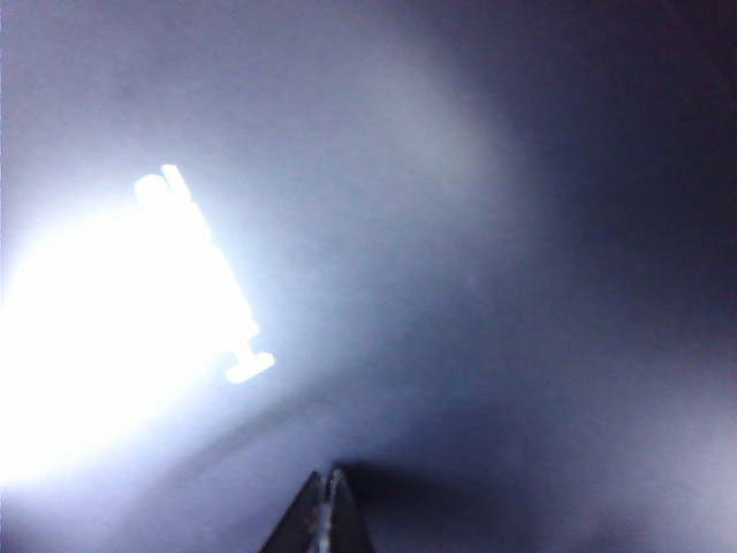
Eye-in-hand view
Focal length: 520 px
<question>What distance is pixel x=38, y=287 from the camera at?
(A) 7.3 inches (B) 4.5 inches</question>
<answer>B</answer>
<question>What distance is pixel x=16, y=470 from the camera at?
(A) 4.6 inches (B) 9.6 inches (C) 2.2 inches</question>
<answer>A</answer>
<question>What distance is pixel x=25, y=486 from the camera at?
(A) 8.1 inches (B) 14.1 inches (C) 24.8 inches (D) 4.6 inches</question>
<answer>D</answer>
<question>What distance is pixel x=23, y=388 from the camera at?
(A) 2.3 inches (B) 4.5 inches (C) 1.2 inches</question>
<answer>B</answer>
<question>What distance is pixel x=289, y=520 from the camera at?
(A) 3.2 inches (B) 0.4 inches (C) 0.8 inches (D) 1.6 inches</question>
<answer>A</answer>
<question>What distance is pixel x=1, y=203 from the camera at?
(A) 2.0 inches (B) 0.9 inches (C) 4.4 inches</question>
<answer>C</answer>
